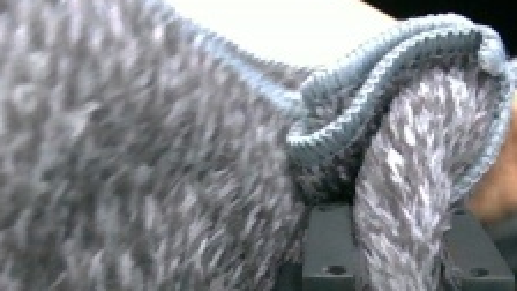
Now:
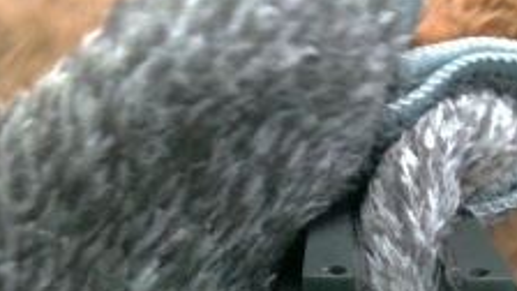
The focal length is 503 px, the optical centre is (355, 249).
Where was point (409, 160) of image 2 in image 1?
moved
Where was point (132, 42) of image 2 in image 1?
out of view
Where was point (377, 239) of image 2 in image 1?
moved
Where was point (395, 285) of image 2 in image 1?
moved
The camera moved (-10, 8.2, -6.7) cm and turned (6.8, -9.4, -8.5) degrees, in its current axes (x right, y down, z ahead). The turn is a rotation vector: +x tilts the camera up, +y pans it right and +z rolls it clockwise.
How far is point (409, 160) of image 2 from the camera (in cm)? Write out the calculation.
Match in image 1: it moved, so can't triangulate
Depth ≈ 9.4 cm
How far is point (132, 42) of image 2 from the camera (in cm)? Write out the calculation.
Match in image 1: out of view, so can't triangulate
Depth ≈ 7.2 cm
